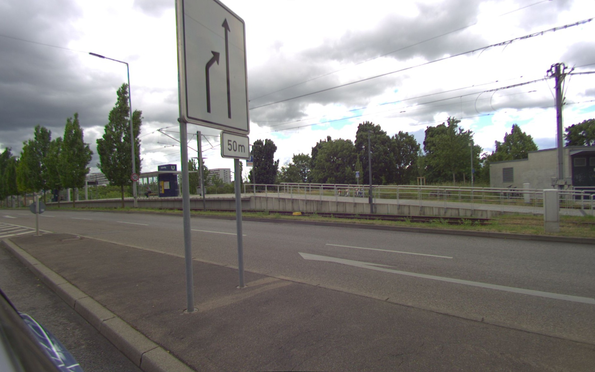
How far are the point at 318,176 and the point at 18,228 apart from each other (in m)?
34.0

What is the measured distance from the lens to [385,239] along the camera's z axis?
28.9 ft

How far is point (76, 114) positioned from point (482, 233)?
38625mm

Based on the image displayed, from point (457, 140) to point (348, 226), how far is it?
2525 cm

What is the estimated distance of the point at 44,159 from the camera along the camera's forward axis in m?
39.2

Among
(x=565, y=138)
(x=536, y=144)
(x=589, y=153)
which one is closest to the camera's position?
(x=565, y=138)

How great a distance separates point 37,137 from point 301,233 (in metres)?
44.0

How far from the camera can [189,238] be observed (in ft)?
31.9

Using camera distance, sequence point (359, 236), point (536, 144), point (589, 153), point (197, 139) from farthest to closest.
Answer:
1. point (536, 144)
2. point (197, 139)
3. point (589, 153)
4. point (359, 236)

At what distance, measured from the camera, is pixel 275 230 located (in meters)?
11.2

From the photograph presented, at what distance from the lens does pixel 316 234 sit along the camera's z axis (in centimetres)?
995

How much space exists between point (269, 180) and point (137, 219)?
40222 millimetres

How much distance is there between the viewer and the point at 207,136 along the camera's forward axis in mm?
31911

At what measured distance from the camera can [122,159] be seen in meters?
25.3

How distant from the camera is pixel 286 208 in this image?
22.0m

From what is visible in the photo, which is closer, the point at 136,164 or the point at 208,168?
the point at 136,164

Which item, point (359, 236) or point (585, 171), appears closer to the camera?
point (359, 236)

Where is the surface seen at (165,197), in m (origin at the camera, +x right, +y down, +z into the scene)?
(-14.44, 1.41, 34.93)

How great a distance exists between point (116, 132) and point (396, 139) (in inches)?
1431

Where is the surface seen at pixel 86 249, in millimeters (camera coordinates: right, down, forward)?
(-4905, 1500, 7358)

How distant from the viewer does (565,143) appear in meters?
18.8

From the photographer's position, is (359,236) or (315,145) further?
(315,145)

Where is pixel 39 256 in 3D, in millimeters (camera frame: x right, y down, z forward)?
(-5448, 1493, 6643)
